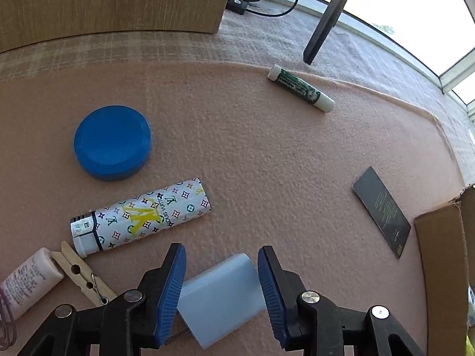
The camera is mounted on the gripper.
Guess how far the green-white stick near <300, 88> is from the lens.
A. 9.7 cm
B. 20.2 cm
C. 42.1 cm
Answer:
B
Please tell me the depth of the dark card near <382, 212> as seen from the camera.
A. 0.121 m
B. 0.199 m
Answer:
B
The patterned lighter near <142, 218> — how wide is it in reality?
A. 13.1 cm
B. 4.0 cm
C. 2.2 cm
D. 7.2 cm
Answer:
C
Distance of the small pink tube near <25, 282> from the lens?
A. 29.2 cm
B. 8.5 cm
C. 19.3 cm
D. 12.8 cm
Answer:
B
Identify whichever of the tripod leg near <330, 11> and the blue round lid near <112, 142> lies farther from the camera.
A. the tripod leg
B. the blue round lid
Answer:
A
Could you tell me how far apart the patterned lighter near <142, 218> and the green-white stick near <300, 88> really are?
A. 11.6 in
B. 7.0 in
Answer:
B
